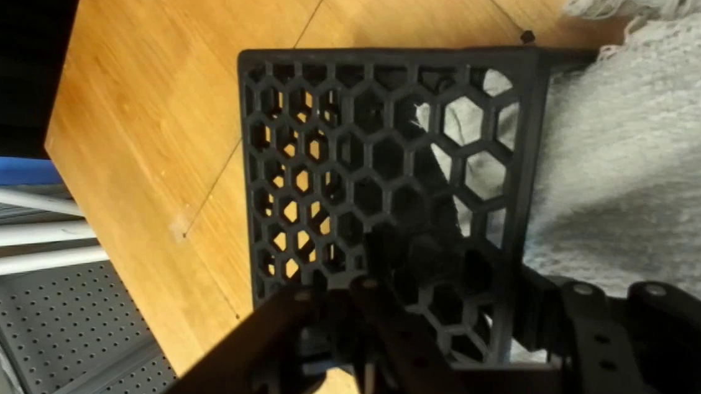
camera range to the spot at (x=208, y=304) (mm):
407
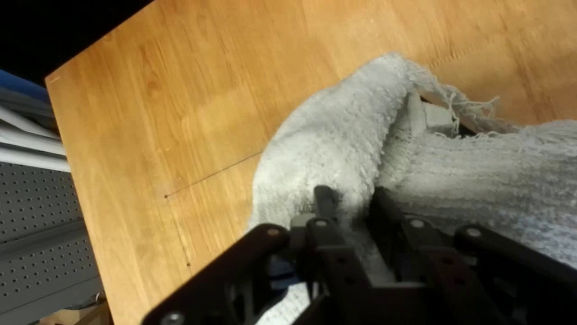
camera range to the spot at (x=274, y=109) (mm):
353
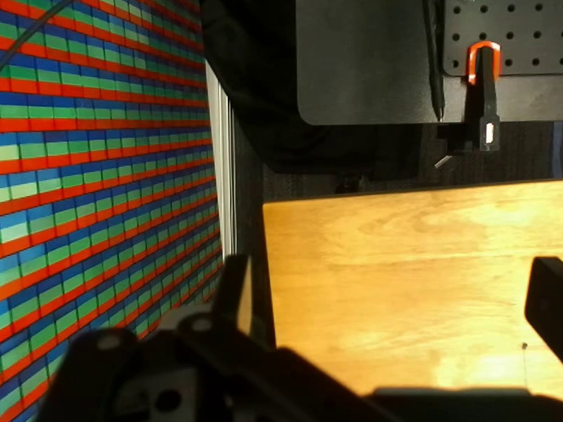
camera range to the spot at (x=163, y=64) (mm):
974
